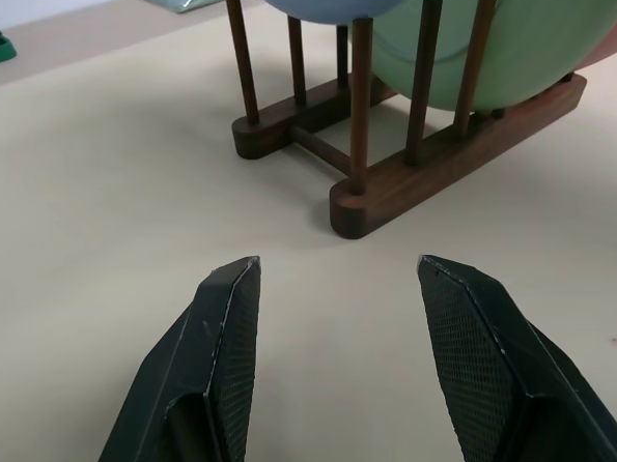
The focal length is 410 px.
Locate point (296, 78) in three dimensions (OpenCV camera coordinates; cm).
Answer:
(-0.8, -9.6, 25.8)

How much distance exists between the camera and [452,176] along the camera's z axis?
8.80 inches

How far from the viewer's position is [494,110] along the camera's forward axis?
23.6 centimetres

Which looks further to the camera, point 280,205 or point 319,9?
point 280,205

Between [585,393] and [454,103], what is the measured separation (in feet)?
0.626

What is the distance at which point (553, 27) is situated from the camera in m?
0.174

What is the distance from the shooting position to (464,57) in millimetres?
204

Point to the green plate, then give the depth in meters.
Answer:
[508, 36], 0.184 meters

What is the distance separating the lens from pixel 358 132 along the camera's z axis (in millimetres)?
173

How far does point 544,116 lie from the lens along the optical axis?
25.7 centimetres

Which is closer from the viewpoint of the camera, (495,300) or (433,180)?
(495,300)

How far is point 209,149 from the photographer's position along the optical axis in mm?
264

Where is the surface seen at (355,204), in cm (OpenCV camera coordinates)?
(2.1, -1.2, 19.0)

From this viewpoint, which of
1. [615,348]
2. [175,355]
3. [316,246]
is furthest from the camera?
[316,246]

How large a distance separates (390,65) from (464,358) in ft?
0.668

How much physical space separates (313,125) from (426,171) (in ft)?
0.304

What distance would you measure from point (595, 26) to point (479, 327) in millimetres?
170

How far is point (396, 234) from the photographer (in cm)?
20.0
